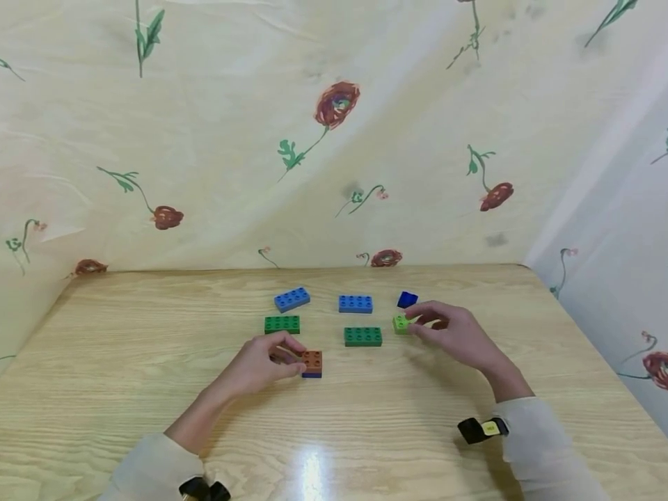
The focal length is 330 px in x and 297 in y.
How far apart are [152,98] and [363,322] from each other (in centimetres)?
51.4

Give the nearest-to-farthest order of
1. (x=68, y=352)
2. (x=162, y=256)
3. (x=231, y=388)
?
(x=231, y=388) → (x=68, y=352) → (x=162, y=256)

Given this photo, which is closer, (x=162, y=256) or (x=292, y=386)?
(x=292, y=386)

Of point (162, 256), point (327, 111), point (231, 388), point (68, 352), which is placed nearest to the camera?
point (231, 388)

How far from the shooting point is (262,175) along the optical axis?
0.532m

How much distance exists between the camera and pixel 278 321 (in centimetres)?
59.2

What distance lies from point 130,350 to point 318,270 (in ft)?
1.288

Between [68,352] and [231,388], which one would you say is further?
[68,352]

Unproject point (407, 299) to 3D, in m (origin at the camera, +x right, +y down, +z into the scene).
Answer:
(0.143, 0.105, 0.649)

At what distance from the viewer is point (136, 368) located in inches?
20.91

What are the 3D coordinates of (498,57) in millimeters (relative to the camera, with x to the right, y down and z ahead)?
(220, -288, 452)

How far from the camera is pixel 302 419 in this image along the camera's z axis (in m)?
0.481

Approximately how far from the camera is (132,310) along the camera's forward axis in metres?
0.622

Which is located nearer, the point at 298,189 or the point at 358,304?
the point at 298,189

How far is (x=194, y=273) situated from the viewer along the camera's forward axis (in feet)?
2.319

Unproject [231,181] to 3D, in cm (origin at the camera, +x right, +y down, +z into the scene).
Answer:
(-17.0, -12.6, 53.8)

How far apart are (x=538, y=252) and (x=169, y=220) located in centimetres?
75.1

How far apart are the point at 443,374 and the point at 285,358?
10.15 inches

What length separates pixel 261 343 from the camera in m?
0.488

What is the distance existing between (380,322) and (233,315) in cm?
28.1

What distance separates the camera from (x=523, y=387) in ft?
1.397

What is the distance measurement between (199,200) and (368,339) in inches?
15.66

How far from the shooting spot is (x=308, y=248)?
0.694 metres
